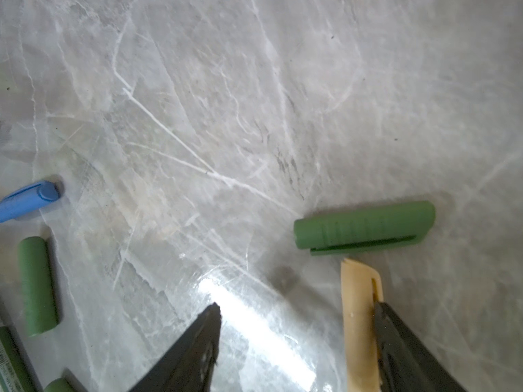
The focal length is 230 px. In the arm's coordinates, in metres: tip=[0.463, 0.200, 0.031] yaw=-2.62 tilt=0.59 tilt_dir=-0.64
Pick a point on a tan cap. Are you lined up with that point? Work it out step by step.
Tan cap: at (359, 312)
Spot straight below the gripper: (302, 299)
Error right in the image ≈ 0.026 m
Error up in the image ≈ 0.001 m
Image right, in the arm's axes = (cos(yaw), sin(yaw)) = (cos(-2.62), sin(-2.62)) = (-0.867, -0.498)
Image up, in the arm's axes = (-sin(yaw), cos(yaw)) = (0.498, -0.867)
Move = error right · image right + error up · image up = 0.026 · (-0.867, -0.498) + 0.001 · (0.498, -0.867) = (-0.022, -0.014) m
Target = tip + move = (0.463, 0.200) + (-0.022, -0.014) = (0.441, 0.186) m
Distance to move = √((-0.022)² + (-0.014)²) = 0.026 m
Lined up (within 0.02 m)? 0.026 ≥ 0.02, so no
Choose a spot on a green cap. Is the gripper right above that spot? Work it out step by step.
Green cap: at (363, 226)
Spot straight below the gripper: (302, 299)
Error right in the image ≈ 0.029 m
Error up in the image ≈ 0.034 m
Image right, in the arm's axes = (cos(yaw), sin(yaw)) = (cos(-2.62), sin(-2.62)) = (-0.867, -0.498)
Image up, in the arm's axes = (-sin(yaw), cos(yaw)) = (0.498, -0.867)
Move = error right · image right + error up · image up = 0.029 · (-0.867, -0.498) + 0.034 · (0.498, -0.867) = (-0.008, -0.044) m
Target = tip + move = (0.463, 0.200) + (-0.008, -0.044) = (0.455, 0.156) m
Distance to move = √((-0.008)² + (-0.044)²) = 0.045 m
Lined up (within 0.02 m)? 0.045 ≥ 0.02, so no
